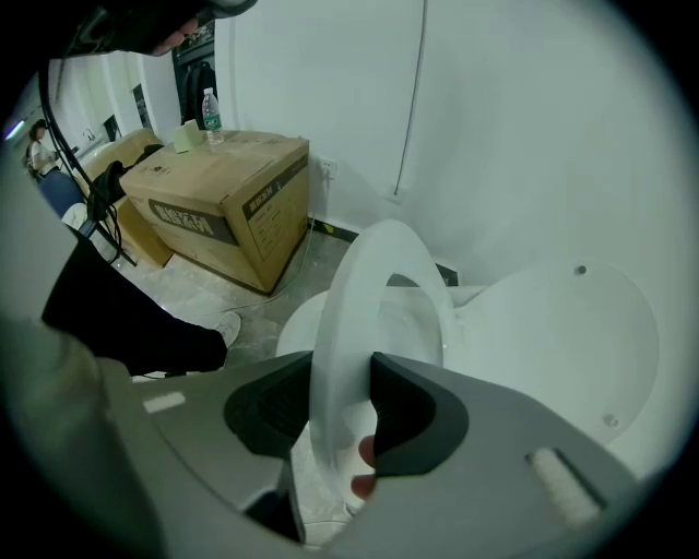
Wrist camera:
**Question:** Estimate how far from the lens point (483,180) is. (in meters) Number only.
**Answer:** 0.507

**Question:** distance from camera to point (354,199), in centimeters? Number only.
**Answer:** 78.5

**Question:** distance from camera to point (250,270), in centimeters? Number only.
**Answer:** 53.3

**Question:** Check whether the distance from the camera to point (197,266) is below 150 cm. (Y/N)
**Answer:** Y

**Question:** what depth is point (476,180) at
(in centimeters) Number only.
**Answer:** 52.0

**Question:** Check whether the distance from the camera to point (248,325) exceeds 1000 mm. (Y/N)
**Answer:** N

